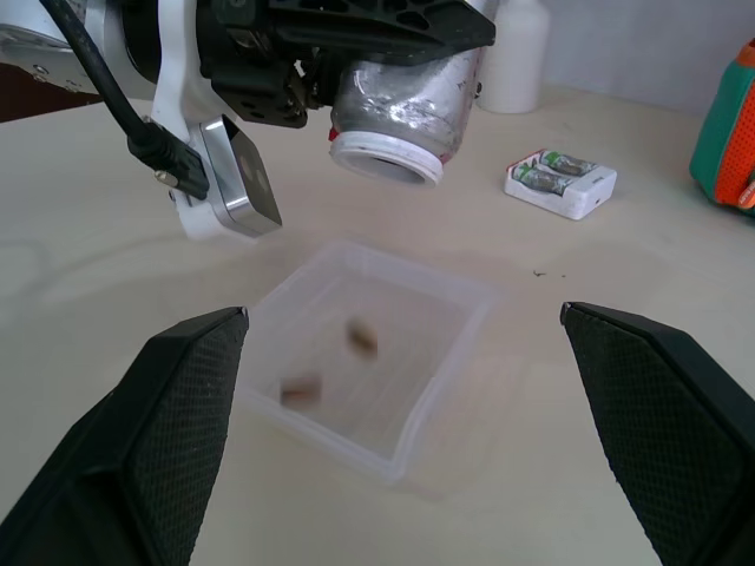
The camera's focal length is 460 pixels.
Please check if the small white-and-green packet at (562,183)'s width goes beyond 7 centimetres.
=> Yes.
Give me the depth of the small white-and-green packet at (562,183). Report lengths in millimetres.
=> Approximately 371 millimetres.
